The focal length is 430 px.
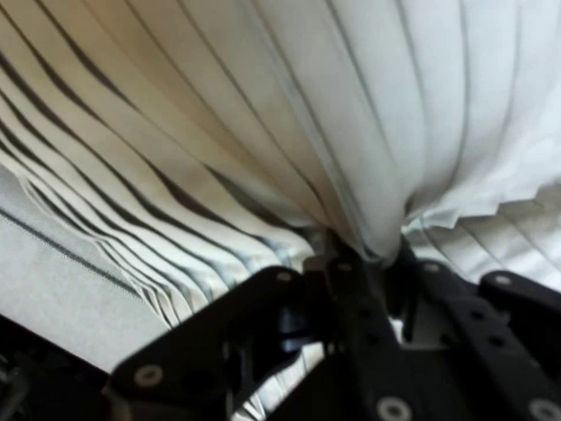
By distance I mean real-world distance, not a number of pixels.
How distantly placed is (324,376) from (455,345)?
3.1 centimetres

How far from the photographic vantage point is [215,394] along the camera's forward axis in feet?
0.286

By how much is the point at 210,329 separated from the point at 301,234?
74mm

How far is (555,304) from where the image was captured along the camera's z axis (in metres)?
0.109

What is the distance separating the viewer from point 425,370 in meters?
0.088

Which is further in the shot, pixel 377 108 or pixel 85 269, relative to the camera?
pixel 85 269

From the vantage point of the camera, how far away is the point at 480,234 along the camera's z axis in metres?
0.173

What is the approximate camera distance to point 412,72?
0.417ft

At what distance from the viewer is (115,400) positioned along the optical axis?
77 millimetres

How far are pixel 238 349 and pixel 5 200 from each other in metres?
0.270

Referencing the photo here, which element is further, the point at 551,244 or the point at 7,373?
the point at 7,373

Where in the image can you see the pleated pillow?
(262, 116)

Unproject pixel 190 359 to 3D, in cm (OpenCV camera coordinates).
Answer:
(-1.9, 3.1, 8.9)

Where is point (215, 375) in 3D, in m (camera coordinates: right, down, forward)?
(-0.013, 0.034, 0.089)

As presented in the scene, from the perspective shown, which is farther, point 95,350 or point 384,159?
point 95,350

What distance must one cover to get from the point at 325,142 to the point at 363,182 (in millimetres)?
18

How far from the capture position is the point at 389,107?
131 millimetres

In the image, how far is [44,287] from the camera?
35.1 centimetres
